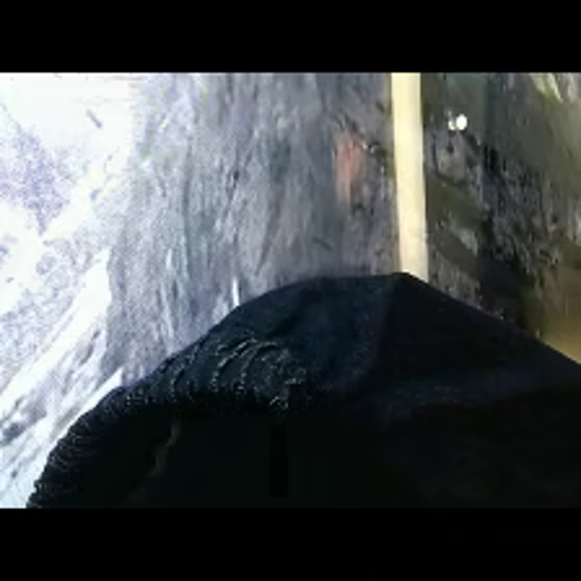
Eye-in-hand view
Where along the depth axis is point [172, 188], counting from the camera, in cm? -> 22 cm
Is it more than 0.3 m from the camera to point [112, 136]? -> No
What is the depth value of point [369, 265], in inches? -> 11 in
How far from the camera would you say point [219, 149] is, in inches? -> 9 in
